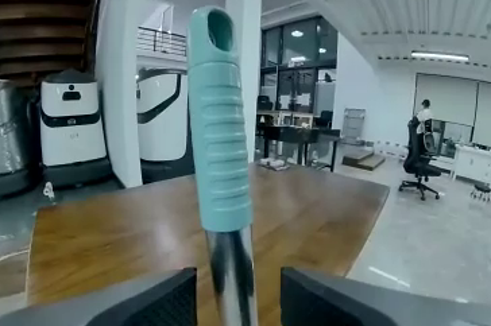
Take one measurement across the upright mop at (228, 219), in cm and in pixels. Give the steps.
Real size ≈ 2.3 cm
Opposite edges: (201, 222), (251, 218)
Size in the image = sqrt((251 - 201)^2 + (222 - 218)^2) = 50 px
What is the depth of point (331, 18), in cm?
260.8
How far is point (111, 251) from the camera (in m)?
0.304
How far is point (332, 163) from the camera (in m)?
2.624
